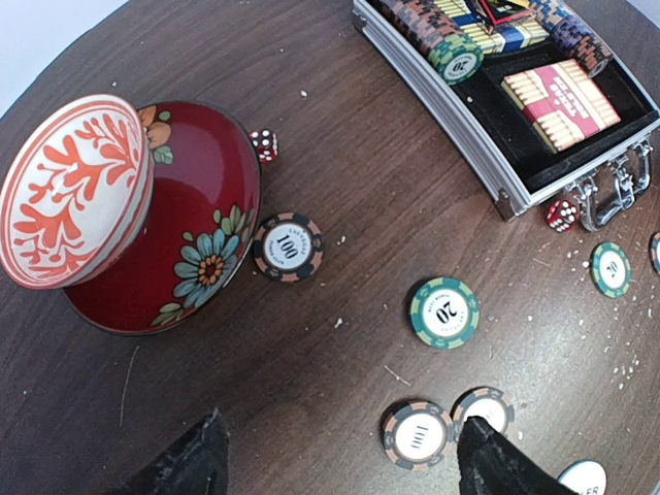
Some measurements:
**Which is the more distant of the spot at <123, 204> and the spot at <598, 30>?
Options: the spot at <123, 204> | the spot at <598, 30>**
the spot at <598, 30>

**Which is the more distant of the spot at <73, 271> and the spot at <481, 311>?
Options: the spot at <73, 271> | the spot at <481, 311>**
the spot at <481, 311>

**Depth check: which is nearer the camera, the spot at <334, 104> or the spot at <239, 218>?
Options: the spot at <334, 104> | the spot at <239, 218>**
the spot at <239, 218>

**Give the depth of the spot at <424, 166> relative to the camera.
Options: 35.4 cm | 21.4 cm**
21.4 cm

